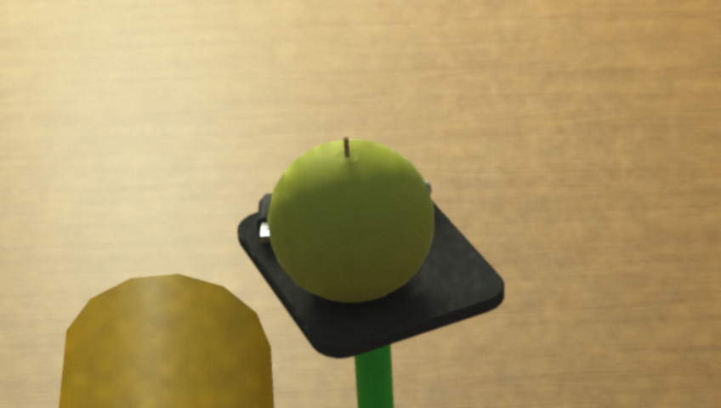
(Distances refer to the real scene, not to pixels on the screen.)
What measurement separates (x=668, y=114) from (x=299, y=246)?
24.13 inches

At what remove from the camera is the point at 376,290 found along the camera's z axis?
845 millimetres

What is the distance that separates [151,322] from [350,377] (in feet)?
1.893

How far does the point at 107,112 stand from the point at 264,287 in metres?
0.278

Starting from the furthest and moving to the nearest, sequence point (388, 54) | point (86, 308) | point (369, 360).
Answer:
point (388, 54) → point (369, 360) → point (86, 308)

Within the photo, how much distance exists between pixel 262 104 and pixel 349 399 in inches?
14.60

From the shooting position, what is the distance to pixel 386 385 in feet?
3.105

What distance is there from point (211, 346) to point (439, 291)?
32.7 cm

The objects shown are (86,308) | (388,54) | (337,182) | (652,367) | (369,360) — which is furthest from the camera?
(388,54)

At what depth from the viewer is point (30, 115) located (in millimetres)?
1424

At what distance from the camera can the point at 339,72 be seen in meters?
1.456

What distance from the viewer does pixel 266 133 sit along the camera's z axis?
138.3cm

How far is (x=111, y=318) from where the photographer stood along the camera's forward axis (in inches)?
22.59

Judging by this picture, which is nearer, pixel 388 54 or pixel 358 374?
pixel 358 374

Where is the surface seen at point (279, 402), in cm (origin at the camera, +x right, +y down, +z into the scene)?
(-5.1, 12.6, 111.9)

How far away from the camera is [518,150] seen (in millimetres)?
1347

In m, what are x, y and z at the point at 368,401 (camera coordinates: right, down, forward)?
(0.004, 0.106, 0.950)

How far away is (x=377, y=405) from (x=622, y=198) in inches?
15.68

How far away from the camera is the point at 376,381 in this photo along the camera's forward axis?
0.942 m

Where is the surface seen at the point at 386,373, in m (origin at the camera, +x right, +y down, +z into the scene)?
(0.014, 0.091, 0.942)

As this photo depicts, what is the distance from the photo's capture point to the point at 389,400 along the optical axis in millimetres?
955

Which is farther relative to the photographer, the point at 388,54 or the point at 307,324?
the point at 388,54

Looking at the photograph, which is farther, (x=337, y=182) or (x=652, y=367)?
(x=652, y=367)
